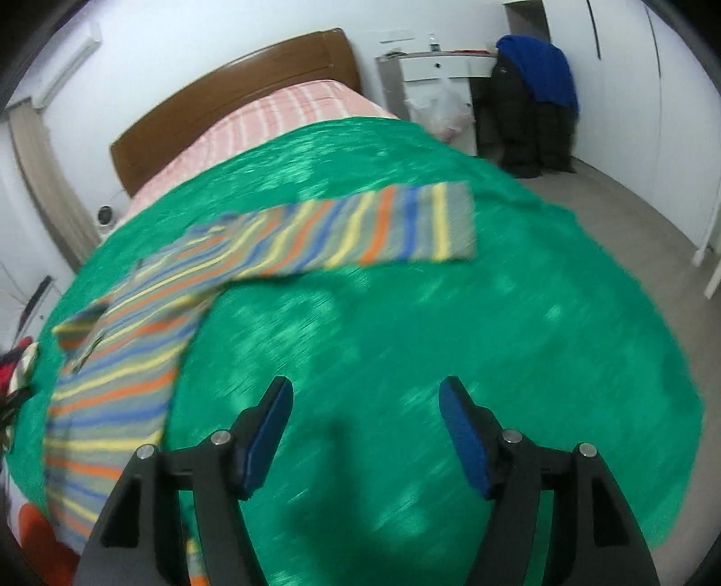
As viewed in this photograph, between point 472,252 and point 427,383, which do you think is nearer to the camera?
point 427,383

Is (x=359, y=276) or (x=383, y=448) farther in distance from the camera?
(x=359, y=276)

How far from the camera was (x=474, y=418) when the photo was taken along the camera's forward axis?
8.2cm

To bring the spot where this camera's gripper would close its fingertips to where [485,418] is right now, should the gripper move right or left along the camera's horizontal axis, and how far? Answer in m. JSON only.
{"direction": "right", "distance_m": 0.039}

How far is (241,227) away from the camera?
35.1 cm

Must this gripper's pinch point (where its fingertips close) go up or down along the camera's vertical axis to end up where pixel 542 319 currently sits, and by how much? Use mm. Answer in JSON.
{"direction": "up", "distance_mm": 30}

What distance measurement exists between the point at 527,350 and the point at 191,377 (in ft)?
0.81

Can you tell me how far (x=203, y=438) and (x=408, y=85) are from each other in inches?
66.02

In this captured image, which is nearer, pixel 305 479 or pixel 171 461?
pixel 171 461

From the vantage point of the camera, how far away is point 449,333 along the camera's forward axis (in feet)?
0.55

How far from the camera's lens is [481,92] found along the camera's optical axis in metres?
1.17

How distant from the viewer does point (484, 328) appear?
0.16 metres

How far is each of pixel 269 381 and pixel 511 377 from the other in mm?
153

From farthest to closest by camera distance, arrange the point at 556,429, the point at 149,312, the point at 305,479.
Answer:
the point at 149,312 → the point at 305,479 → the point at 556,429

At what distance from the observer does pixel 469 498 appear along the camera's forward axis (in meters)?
0.10

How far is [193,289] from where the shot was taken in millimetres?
270

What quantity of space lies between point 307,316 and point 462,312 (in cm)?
11.3

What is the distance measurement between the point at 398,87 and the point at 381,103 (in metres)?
0.33

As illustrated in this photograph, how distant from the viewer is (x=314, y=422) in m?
0.15

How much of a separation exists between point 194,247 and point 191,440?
31.3 centimetres

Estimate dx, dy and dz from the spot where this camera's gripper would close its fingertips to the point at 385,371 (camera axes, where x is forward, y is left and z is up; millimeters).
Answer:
(36, -12, -1)

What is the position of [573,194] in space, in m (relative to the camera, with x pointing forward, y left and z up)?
(1.153, -1.197, 0.661)

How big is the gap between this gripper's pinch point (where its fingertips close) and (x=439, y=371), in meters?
0.05

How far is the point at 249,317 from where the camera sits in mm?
227

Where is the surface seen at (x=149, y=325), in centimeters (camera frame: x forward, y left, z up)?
(25.7, 25.5, -1.9)

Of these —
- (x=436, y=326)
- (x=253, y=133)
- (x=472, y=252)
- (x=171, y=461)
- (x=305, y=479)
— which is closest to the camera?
(x=171, y=461)

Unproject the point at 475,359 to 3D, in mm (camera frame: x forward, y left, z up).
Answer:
(153, -65, -29)
